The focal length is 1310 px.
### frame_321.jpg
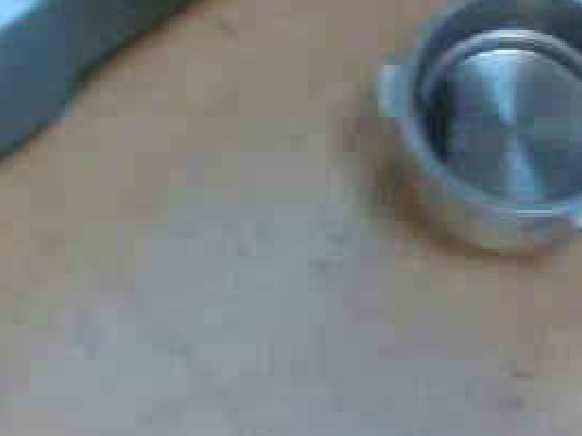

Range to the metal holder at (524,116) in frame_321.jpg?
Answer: 328 millimeters
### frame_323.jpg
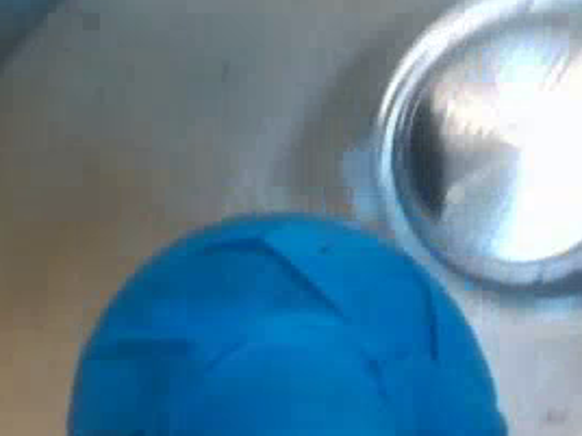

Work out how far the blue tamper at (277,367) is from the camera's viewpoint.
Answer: 123 millimeters
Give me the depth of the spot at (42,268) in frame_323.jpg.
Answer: 247 millimeters
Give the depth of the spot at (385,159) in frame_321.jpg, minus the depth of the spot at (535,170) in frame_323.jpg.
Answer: 112 millimeters
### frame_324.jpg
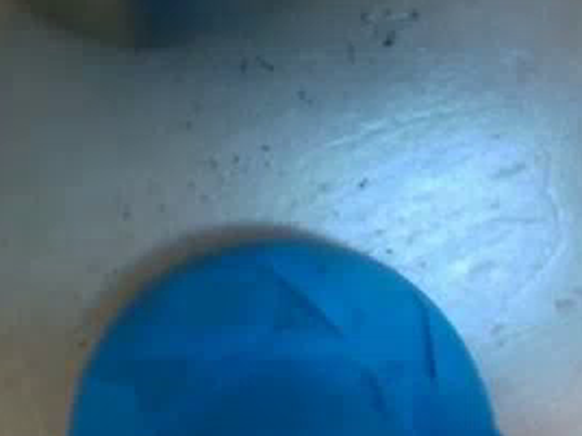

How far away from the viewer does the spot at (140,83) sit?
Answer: 159 millimeters
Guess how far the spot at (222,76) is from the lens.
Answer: 160 millimeters
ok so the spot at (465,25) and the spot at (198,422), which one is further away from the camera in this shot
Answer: the spot at (465,25)
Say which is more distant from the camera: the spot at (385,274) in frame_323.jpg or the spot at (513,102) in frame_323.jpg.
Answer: the spot at (513,102) in frame_323.jpg
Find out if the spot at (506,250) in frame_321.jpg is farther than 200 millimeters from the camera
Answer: yes
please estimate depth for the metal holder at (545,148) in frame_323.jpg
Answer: 229 millimeters
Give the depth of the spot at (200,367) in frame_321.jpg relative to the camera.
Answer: 317 millimeters
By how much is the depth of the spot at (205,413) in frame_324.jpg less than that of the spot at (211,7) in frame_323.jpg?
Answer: 131 millimeters
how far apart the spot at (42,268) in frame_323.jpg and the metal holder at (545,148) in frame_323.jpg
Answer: 95 millimeters
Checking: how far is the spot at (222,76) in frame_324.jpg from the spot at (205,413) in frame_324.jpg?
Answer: 53 millimeters
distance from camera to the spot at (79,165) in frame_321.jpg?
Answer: 333 millimeters
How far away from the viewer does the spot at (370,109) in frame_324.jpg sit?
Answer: 163 millimeters
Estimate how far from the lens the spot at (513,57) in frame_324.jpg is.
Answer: 165 millimeters
